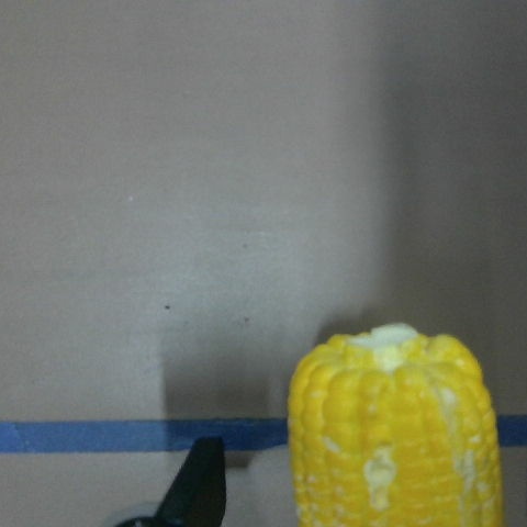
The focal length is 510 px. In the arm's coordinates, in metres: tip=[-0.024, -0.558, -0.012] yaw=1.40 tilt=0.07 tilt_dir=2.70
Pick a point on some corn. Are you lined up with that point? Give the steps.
Corn: pixel (394, 447)
Going straight down, the gripper lands at: (375, 448)
Gap right in the picture ~ -0.001 m
Gap up in the picture ~ 0.022 m
Picture right, in the arm's axes = (cos(yaw), sin(yaw)) = (cos(1.40), sin(1.40)) = (0.170, 0.985)
Picture up, in the arm's axes = (-sin(yaw), cos(yaw)) = (-0.985, 0.170)
Move = gap right * picture right + gap up * picture up = -0.001 * (0.170, 0.985) + 0.022 * (-0.985, 0.170) = (-0.022, 0.003) m
Goal = tip + move = (-0.024, -0.558) + (-0.022, 0.003) = (-0.046, -0.555) m
Length of the move = sqrt((-0.022)**2 + 0.003**2) = 0.022 m
Lined up (within 0.02 m)? 0.022 >= 0.02, so no
